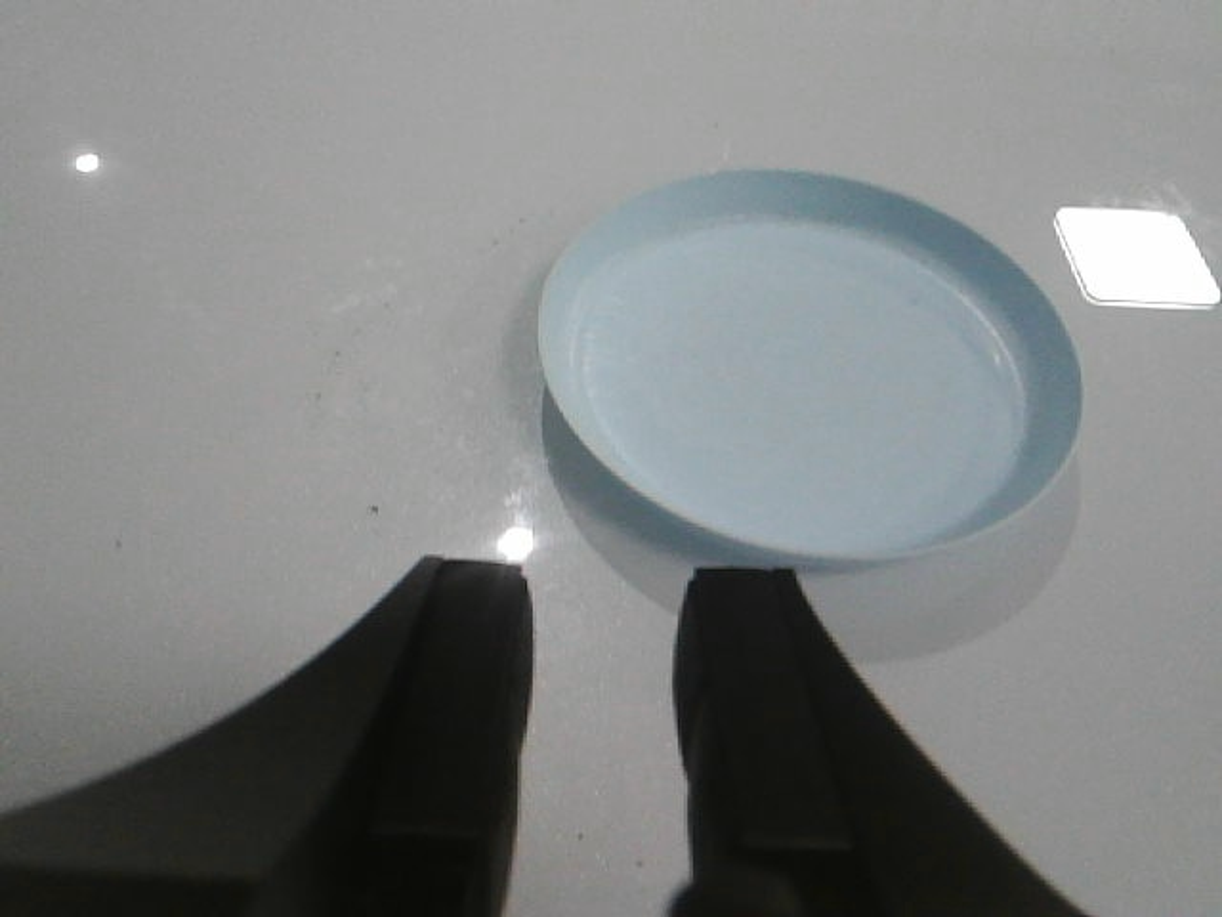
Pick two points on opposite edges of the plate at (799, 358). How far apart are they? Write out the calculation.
Real size ≈ 18.6 cm
Edges: (543, 364), (1077, 364)
Size in pixels = 1077 − 543 = 534 px
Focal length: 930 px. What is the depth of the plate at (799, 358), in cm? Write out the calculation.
Depth = focal length × real size ÷ size in pixels = 930 × 18.6 ÷ 534 = 32.4 cm
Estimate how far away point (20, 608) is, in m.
0.27
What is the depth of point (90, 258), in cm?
36.8
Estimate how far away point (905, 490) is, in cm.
30.9
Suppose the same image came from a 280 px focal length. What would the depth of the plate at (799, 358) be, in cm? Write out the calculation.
Depth = focal length × real size ÷ size in pixels = 280 × 18.6 ÷ 534 = 9.8 cm
